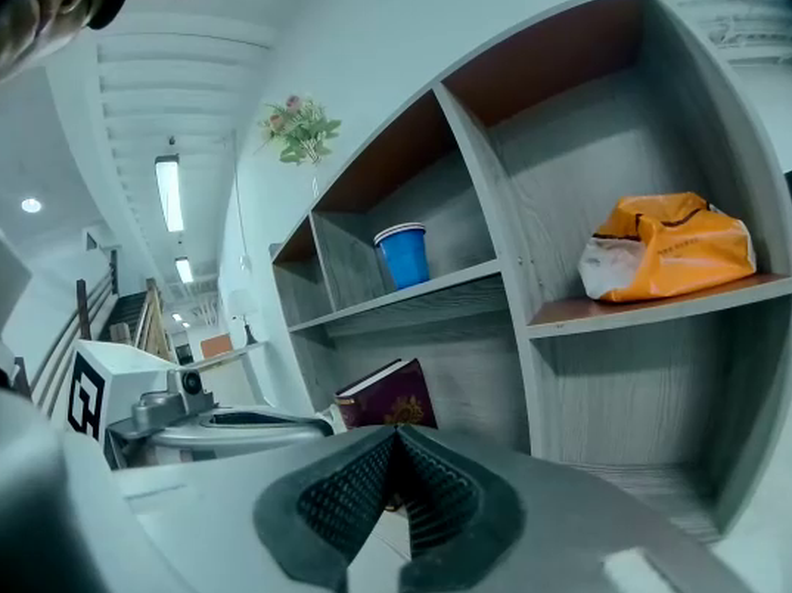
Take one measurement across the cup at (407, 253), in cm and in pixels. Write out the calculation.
True size ≈ 6.1 cm
Opposite edges: (383, 262), (425, 248)
Size in pixels = √((425 − 383)² + (262 − 248)²) = 44 px
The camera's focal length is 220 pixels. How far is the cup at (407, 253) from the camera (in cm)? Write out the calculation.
Depth = focal length × true size ÷ size in pixels = 220 × 6.1 ÷ 44 = 30.5 cm
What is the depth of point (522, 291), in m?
0.198
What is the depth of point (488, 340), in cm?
35.6
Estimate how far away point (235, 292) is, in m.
1.245
